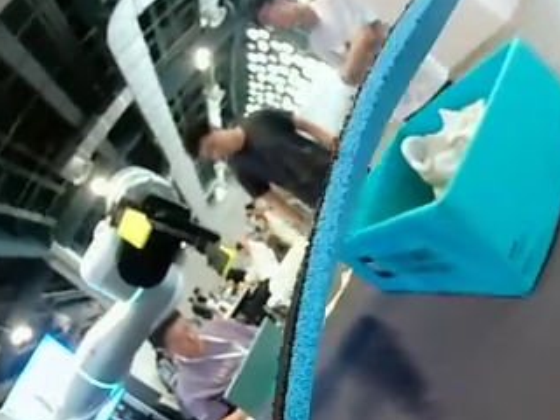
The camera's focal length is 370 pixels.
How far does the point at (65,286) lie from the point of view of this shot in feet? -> 19.0 feet
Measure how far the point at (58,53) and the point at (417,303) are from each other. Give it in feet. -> 18.2 feet
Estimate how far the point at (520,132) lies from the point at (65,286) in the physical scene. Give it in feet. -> 23.0 feet
